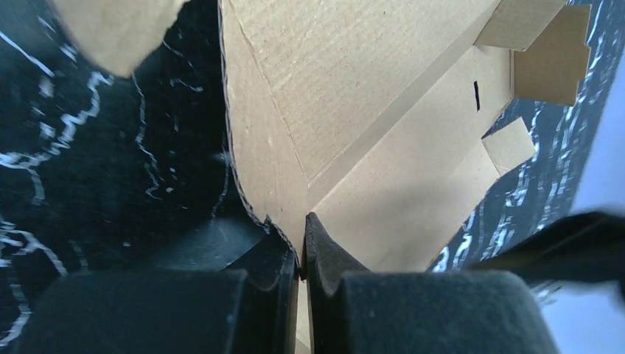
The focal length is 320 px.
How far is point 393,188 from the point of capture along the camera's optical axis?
0.763ft

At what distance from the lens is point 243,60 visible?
14.1cm

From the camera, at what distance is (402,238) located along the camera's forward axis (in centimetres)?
25.8

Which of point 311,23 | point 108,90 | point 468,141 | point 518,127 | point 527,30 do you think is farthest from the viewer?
point 518,127

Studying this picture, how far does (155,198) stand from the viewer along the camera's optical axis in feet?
0.461

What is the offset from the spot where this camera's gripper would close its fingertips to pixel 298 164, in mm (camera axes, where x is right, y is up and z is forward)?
(-2, 26, 26)

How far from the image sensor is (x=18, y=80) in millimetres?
105

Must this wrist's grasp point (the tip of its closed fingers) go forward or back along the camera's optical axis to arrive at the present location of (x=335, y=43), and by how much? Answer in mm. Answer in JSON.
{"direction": "forward", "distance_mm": 20}

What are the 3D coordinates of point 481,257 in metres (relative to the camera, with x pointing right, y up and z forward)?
(0.202, -0.089, 0.364)

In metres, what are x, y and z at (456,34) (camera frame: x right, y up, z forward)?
(0.107, 0.104, 0.225)

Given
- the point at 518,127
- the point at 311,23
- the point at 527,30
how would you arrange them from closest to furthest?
the point at 311,23, the point at 527,30, the point at 518,127

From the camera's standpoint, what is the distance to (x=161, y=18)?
12.4 cm

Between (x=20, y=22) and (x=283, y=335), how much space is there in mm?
126

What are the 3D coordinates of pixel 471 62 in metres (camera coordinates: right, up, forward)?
(0.128, 0.092, 0.246)

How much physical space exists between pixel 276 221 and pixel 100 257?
0.258ft

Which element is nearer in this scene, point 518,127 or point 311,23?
point 311,23

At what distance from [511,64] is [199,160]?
0.928 ft

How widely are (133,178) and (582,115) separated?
1.815ft

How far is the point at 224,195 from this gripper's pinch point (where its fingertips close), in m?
0.041

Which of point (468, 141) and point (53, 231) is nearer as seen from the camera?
point (53, 231)

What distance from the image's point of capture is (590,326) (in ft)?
1.829

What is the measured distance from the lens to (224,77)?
13.6 cm

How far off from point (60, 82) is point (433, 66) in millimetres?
212

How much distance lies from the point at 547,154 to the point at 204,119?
43.4 centimetres

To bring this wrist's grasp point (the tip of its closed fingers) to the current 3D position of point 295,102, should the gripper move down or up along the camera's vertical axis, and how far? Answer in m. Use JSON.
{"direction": "up", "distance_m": 0.058}

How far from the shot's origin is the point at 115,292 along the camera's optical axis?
32 mm

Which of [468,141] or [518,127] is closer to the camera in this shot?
[468,141]
